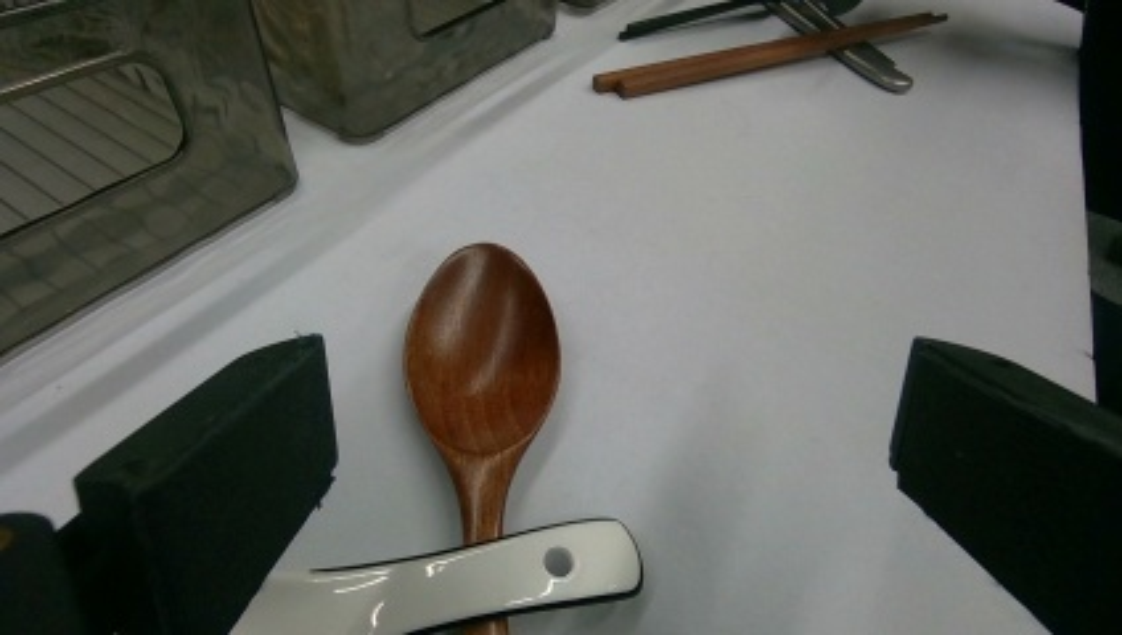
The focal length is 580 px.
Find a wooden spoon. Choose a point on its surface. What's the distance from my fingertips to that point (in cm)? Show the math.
Where the fingertips would meet: at (609, 355), depth: about 11.4 cm
Wooden spoon: at (480, 337), depth: about 15.9 cm
Forward = object depth - fingertip depth = 15.9 - 11.4 = 4.5 cm
Right of the fingertips: about -3.2 cm
Down from the fingertips: about -0.2 cm
Total distance = sqrt(forward^2 + right^2 + down^2) = sqrt(4.5^2 + (-3.2)^2 + (-0.2)^2) = 5.5 cm
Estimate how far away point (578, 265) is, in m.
0.200
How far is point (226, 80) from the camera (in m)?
0.166
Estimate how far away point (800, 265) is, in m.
0.214
